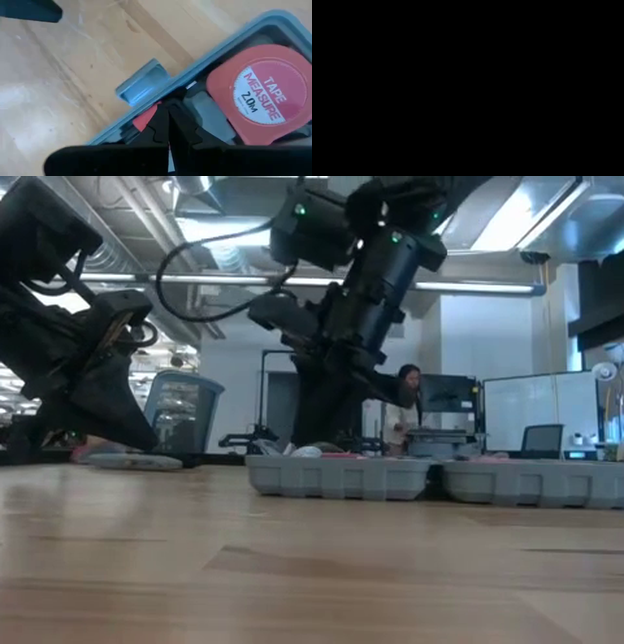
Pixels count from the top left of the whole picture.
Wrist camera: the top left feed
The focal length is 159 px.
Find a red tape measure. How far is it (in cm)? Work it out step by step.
Location: (266, 95)
Edges: (241, 51), (295, 129)
Size in the image = √((295 - 241)² + (129 - 51)²) = 95 px
Actual size ≈ 5.6 cm
Distance from the camera = focal length · actual size / size in the image = 159 · 5.6 / 95 = 9.4 cm
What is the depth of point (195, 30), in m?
0.137
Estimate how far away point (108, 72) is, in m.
0.164
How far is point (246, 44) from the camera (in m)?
0.118
